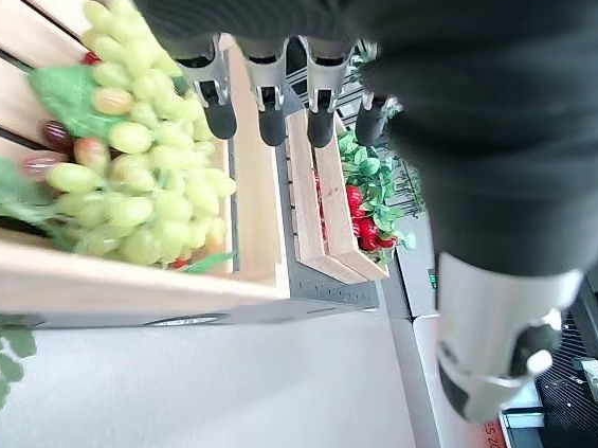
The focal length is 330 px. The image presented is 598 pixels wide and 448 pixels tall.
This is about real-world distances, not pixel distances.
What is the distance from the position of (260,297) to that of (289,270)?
0.991ft

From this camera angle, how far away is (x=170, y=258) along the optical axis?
0.22 metres

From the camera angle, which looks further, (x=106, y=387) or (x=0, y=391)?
(x=106, y=387)

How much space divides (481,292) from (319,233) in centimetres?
56.2

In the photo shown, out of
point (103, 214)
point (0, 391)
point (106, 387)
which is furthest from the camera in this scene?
point (106, 387)

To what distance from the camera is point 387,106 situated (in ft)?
0.52

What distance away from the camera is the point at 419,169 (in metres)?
0.06

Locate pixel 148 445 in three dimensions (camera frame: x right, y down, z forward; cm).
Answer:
(-29.3, 43.3, 64.6)

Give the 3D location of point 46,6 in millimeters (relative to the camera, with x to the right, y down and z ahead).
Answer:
(-206, -177, 287)

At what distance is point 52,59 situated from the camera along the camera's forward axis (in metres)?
0.28

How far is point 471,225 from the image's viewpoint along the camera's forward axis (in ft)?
0.19

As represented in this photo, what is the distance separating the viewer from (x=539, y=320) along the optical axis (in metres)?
0.06

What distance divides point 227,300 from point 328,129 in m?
0.14

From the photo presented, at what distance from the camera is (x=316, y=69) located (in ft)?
0.46

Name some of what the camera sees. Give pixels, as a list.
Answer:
- green grapes (138, 195)

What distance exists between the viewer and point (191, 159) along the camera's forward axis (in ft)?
0.77

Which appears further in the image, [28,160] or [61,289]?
[28,160]

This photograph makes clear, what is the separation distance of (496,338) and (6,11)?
0.36 m
